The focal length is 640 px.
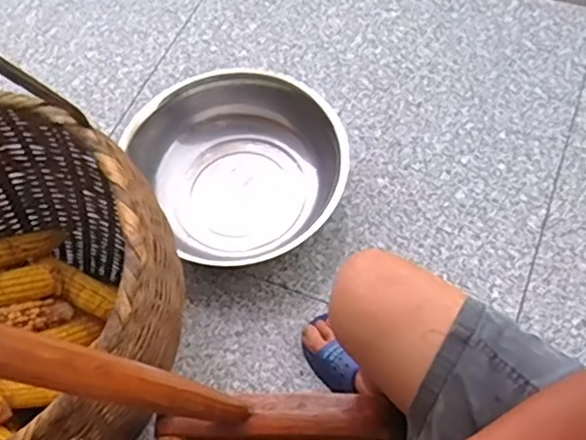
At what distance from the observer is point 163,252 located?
0.732 m

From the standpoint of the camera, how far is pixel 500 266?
3.447 ft

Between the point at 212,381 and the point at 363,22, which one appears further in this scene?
the point at 363,22

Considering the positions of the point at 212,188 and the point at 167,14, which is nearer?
the point at 212,188

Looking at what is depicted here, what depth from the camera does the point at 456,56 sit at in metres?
1.296

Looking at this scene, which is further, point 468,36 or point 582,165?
point 468,36

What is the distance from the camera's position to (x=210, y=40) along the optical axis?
135.4 cm

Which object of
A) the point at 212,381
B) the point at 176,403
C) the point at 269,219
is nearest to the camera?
the point at 176,403

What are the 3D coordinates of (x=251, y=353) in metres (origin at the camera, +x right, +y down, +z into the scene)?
(-0.066, 0.210, 1.002)

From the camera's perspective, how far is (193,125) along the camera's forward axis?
1.113 metres

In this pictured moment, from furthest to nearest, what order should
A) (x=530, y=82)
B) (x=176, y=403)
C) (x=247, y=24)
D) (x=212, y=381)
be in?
1. (x=247, y=24)
2. (x=530, y=82)
3. (x=212, y=381)
4. (x=176, y=403)

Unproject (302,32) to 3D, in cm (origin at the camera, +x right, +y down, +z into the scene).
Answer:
(2.0, -38.8, 135.0)

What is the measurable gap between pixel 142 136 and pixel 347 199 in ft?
1.210

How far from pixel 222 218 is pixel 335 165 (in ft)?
0.718

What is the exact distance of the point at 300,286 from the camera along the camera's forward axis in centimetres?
105.0

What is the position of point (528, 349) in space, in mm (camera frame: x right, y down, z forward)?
(182, 101, 497)

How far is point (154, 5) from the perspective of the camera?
142.1 cm

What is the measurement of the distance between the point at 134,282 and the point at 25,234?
42.9cm

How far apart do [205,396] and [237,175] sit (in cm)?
63.5

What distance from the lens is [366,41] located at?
4.348 ft

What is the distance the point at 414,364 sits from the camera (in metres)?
0.496

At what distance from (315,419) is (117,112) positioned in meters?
0.859

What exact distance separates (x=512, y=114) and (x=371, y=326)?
0.821 m
